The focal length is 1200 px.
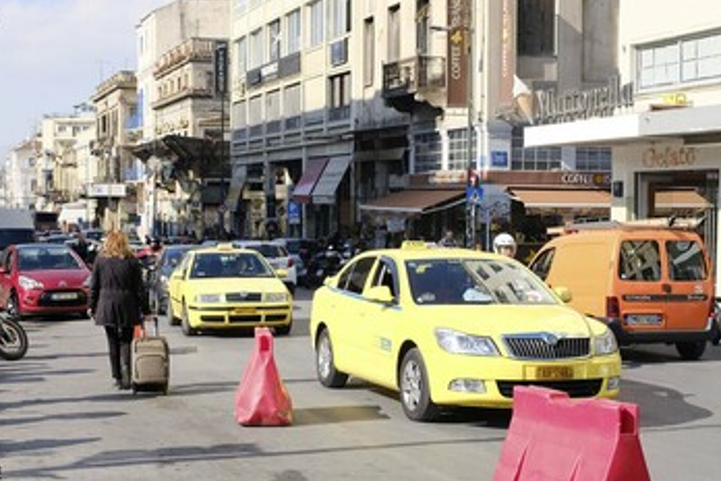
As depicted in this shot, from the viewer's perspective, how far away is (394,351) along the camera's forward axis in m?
11.3

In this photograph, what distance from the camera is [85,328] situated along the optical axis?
2147 cm

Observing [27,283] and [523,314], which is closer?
[523,314]

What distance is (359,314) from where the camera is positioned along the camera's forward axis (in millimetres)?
12332

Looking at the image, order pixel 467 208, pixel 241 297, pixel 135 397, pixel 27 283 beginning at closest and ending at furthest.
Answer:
pixel 135 397
pixel 241 297
pixel 27 283
pixel 467 208

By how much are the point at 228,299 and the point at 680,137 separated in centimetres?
1324

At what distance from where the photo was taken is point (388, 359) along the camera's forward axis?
453 inches

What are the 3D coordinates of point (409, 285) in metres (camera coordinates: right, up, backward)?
(0.47, -0.43, -11.65)

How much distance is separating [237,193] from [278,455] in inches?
2308

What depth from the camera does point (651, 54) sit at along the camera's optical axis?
29091 millimetres

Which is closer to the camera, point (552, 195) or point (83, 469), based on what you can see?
point (83, 469)

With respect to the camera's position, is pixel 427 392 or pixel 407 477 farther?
pixel 427 392

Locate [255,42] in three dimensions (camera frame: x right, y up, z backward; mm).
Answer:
(-5799, 10944, -67070)

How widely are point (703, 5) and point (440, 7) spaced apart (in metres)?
14.9

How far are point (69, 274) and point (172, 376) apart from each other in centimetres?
940

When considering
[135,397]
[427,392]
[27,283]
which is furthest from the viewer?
[27,283]

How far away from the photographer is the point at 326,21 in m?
54.4

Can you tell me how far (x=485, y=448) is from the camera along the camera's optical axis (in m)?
9.58

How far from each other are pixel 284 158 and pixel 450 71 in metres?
22.1

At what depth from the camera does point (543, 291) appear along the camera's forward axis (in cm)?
1181

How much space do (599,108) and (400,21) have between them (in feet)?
53.7

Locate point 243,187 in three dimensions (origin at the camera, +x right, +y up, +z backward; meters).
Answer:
(-6.53, 2.94, -67.17)

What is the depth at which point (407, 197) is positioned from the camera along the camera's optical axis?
42057mm
